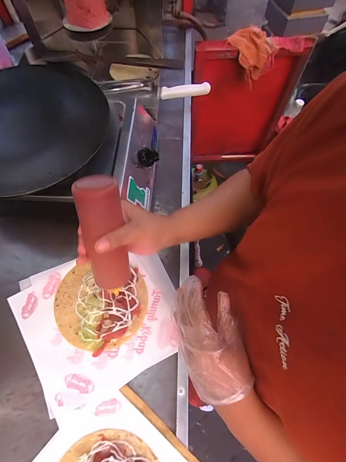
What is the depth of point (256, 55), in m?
0.90
